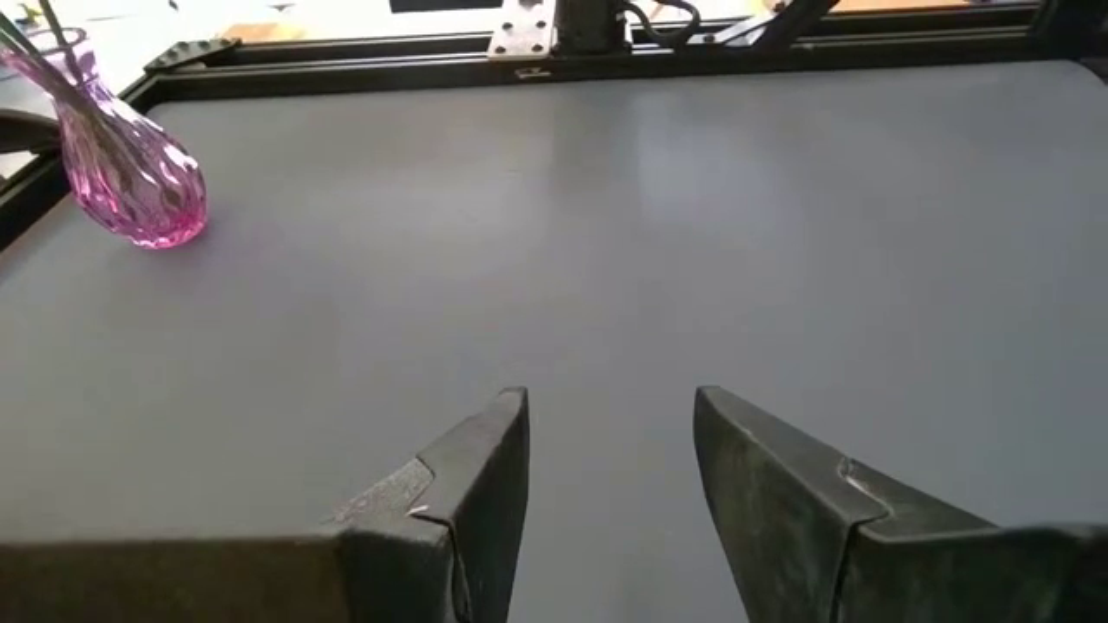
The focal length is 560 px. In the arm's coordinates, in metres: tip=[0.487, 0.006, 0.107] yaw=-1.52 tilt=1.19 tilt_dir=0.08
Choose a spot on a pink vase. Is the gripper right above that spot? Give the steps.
Pink vase: pixel (135, 180)
Where the gripper would land: (610, 616)
Offset right in the image ≈ -0.241 m
Offset up in the image ≈ 0.200 m
Image right, in the arm's axes = (cos(yaw), sin(yaw)) = (cos(-1.52), sin(-1.52)) = (0.051, -0.999)
Image up, in the arm's axes = (-sin(yaw), cos(yaw)) = (0.999, 0.051)
Move = offset right * image right + offset up * image up = -0.241 * (0.051, -0.999) + 0.200 * (0.999, 0.051) = (0.188, 0.251) m
New position = tip + move = (0.487, 0.006) + (0.188, 0.251) = (0.675, 0.257) m
Length of the move = sqrt(0.188^2 + 0.251^2) = 0.314 m
Lined up (within 0.02 m)? 0.314 >= 0.02, so no
